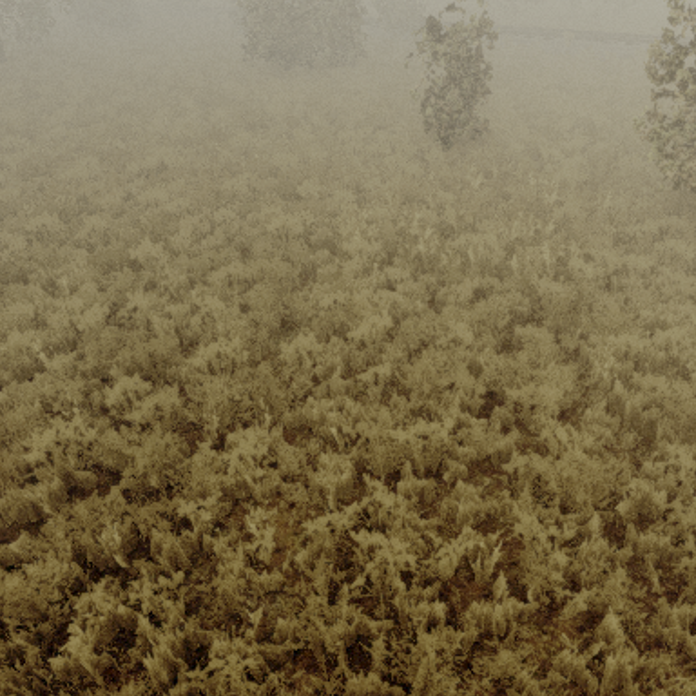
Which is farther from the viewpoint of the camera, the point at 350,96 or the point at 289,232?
the point at 350,96

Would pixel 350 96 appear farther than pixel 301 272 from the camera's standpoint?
Yes

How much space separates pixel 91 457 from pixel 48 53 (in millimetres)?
30780

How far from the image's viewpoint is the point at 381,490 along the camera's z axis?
17.7ft

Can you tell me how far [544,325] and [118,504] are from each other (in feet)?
17.9

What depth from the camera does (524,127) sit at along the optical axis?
49.1 feet

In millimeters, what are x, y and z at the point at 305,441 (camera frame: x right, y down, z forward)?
(-456, 1047, 6611)

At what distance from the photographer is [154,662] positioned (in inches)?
172

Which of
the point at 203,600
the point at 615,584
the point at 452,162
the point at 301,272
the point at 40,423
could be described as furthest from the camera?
the point at 452,162

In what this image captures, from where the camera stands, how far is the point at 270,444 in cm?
629

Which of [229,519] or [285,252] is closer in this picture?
[229,519]

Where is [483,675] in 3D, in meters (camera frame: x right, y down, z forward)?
(0.99, 2.36, 4.16)

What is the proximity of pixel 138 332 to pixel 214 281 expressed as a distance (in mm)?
1389

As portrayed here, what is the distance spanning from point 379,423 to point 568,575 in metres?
2.26

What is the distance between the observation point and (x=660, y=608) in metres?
4.40

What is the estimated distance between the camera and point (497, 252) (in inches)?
363

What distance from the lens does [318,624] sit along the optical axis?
14.4ft

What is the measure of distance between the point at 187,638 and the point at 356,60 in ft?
85.8

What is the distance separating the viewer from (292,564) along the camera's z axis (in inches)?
209

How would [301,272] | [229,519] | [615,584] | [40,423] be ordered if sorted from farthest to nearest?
1. [301,272]
2. [40,423]
3. [229,519]
4. [615,584]
